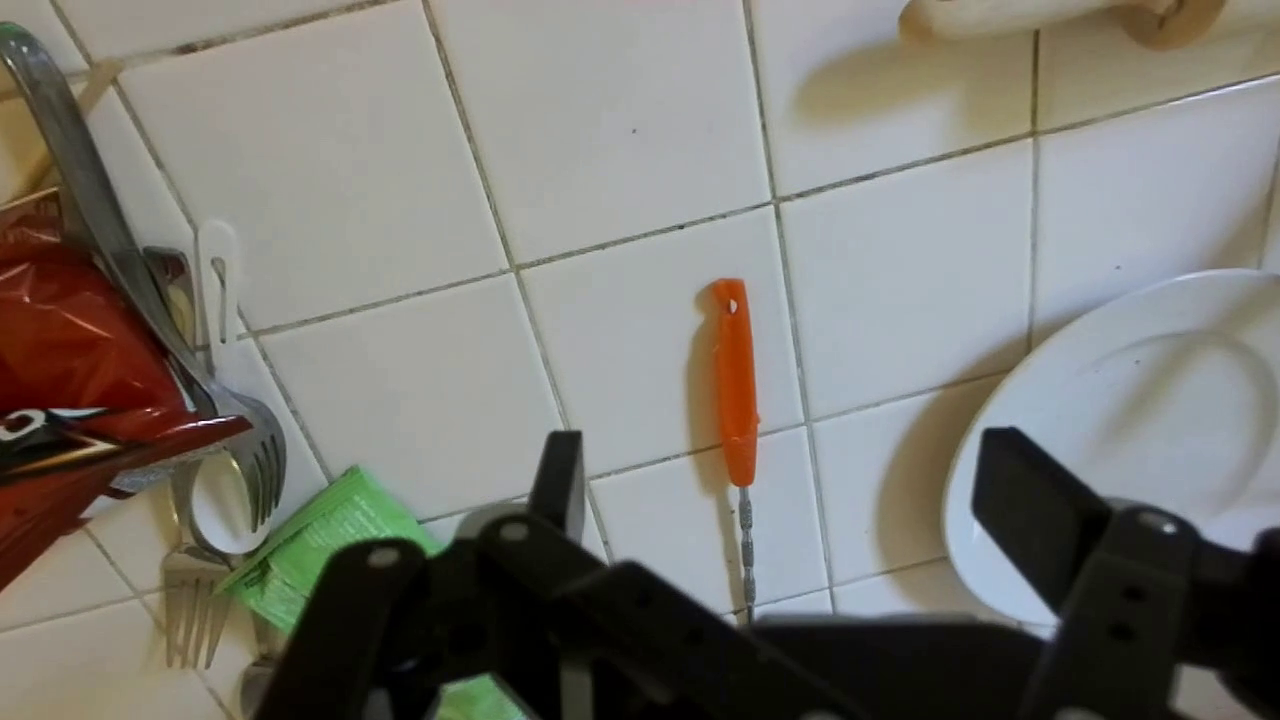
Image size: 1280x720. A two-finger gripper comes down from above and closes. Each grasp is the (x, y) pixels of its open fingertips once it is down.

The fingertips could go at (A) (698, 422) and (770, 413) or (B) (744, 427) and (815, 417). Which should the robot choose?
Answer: A

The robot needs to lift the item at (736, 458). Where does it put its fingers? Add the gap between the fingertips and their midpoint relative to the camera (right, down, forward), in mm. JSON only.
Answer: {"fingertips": [[693, 420], [774, 409]], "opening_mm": 39, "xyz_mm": [41, 23, 341]}

